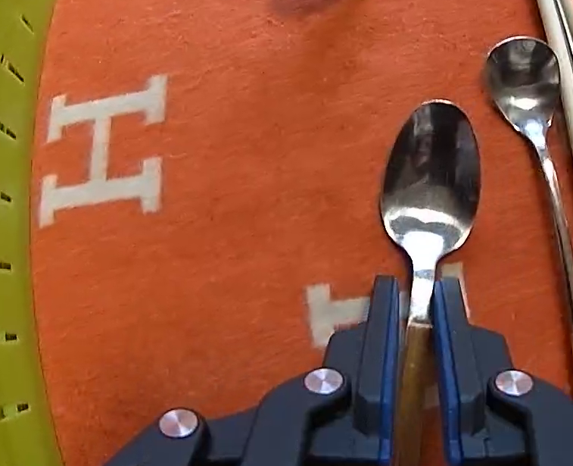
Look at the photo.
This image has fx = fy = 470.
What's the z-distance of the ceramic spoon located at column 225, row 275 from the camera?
The camera can't see the ceramic spoon from here.
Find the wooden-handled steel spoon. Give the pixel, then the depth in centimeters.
column 430, row 179, 12.8cm
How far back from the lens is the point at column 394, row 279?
Its depth is about 11.8cm.
